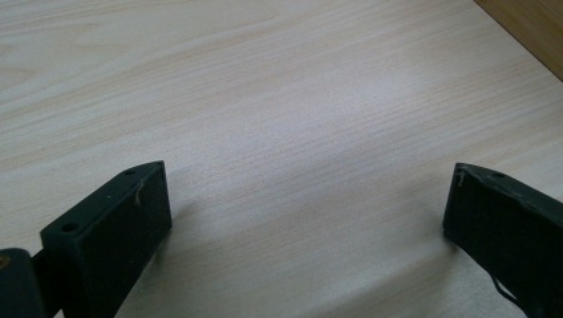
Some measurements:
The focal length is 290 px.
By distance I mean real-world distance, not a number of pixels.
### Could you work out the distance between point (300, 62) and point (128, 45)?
roughly 81 millimeters

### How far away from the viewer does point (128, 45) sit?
roughly 134 millimeters

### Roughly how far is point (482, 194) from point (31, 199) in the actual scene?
roughly 141 millimeters

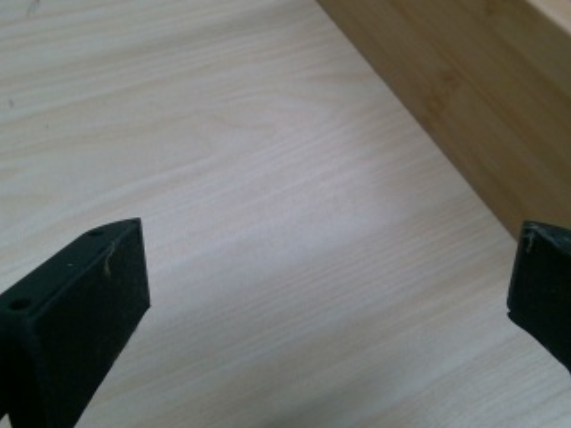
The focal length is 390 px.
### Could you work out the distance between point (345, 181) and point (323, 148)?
roughly 20 millimeters

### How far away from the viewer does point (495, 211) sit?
roughly 162 millimeters

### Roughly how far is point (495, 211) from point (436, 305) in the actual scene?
roughly 52 millimeters

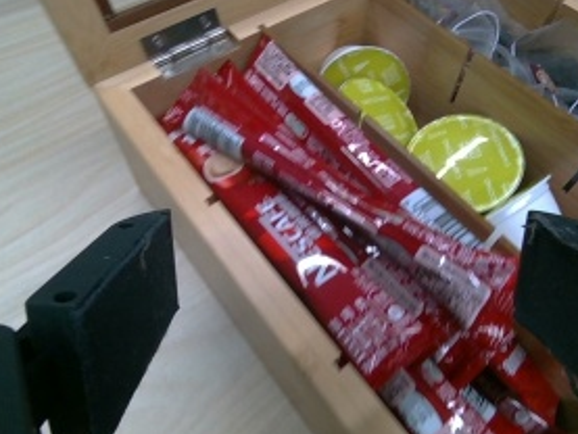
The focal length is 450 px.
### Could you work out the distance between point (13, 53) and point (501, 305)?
roughly 338 millimeters

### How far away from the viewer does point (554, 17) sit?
roughly 228 millimeters

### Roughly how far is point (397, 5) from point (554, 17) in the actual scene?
roughly 84 millimeters

